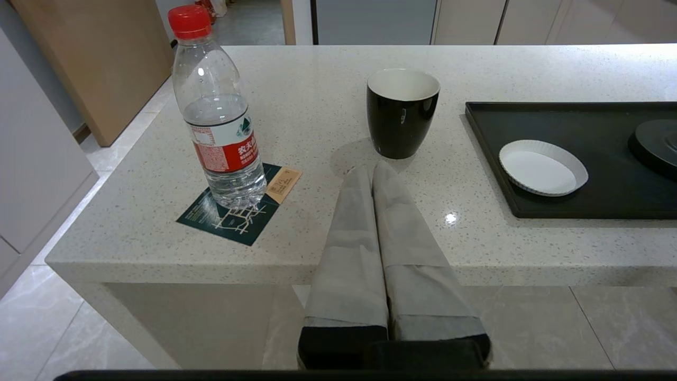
more distant: the spot at (267, 207) or the spot at (44, 198) = The spot at (44, 198).
more distant: the spot at (2, 247) or the spot at (215, 101) = The spot at (2, 247).
depth of the spot at (35, 205) = 1.5 metres.
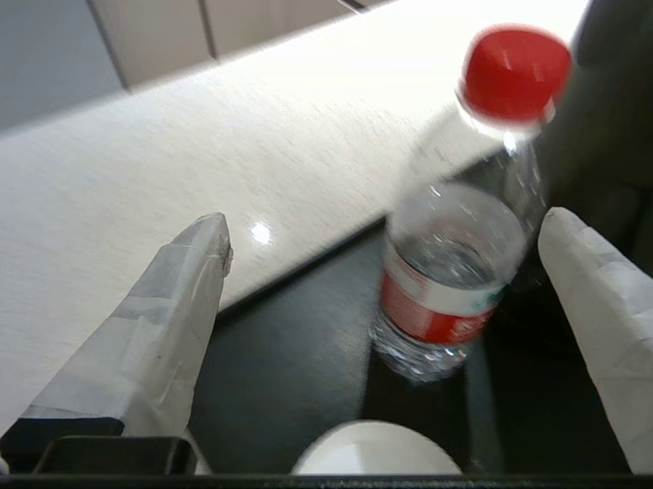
more distant: the spot at (263, 36) or the spot at (67, 395) = The spot at (263, 36).
more distant: the spot at (263, 26) or the spot at (128, 148) = The spot at (263, 26).
depth of the spot at (111, 227) = 0.4 metres.
